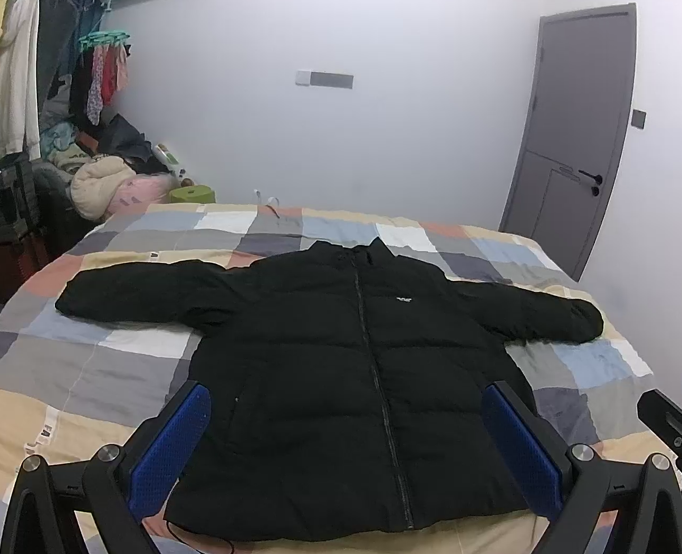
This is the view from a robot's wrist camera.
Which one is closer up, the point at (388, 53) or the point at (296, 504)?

The point at (296, 504).

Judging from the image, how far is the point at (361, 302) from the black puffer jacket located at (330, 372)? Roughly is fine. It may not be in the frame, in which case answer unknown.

23 centimetres.

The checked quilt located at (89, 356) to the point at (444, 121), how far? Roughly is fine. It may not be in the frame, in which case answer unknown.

216 centimetres.

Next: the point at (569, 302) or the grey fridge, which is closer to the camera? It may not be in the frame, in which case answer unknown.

unknown

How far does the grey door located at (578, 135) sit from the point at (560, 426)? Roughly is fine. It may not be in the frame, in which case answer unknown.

168 centimetres.

